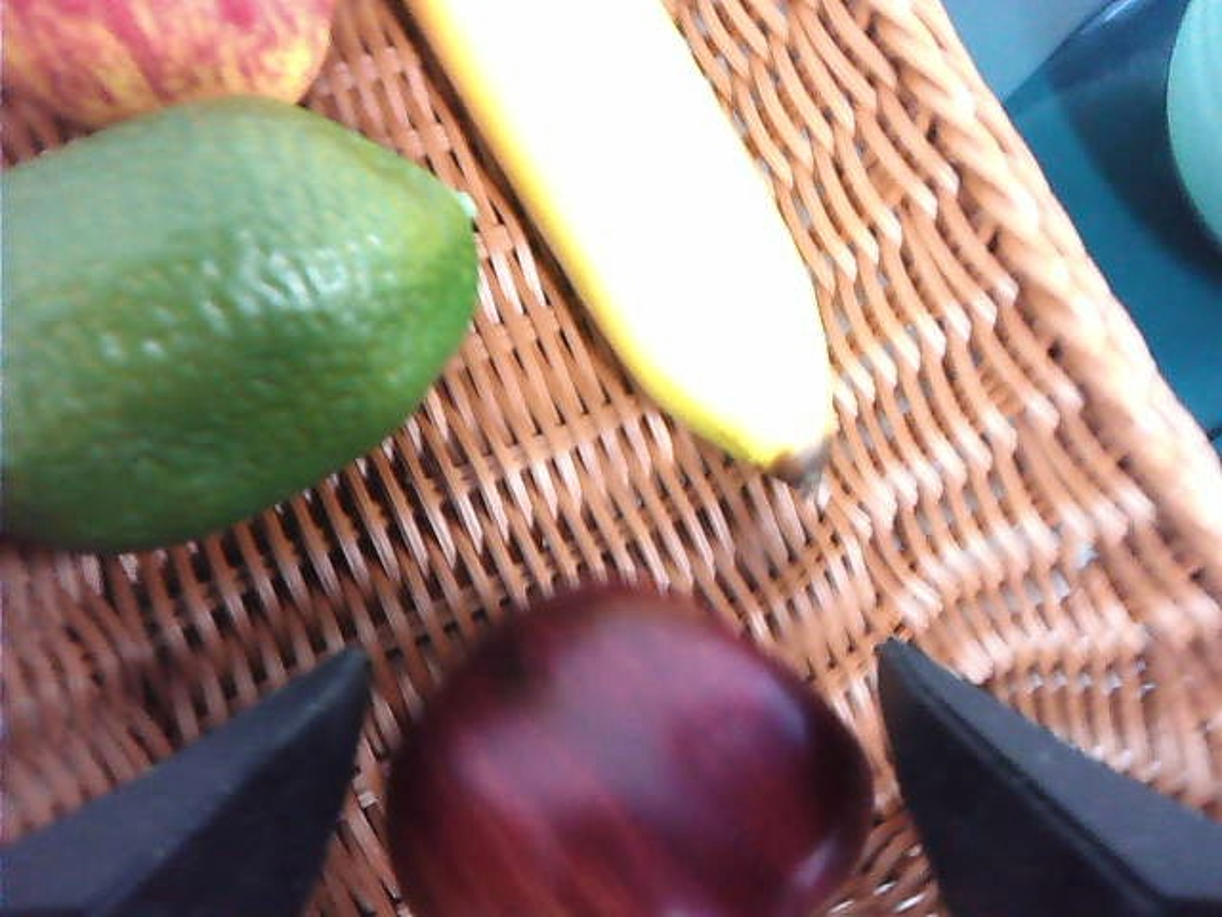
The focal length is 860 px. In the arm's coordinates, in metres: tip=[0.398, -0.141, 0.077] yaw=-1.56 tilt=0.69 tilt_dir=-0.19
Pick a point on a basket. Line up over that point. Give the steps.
Basket: at (993, 287)
Going straight down, the gripper lands at: (632, 668)
Offset right in the picture ≈ 0.061 m
Offset up in the picture ≈ 0.062 m
Picture right, in the arm's axes = (cos(yaw), sin(yaw)) = (cos(-1.56), sin(-1.56)) = (0.011, -1.000)
Picture up, in the arm's axes = (-sin(yaw), cos(yaw)) = (1.000, 0.011)
Move = offset right · picture right + offset up · picture up = 0.061 · (0.011, -1.000) + 0.062 · (1.000, 0.011) = (0.063, -0.060) m
Target = tip + move = (0.398, -0.141) + (0.063, -0.060) = (0.461, -0.201) m
Length of the move = √(0.063² + (-0.060)²) = 0.087 m
Lined up to begin with (within 0.02 m)? 0.087 ≥ 0.02, so no
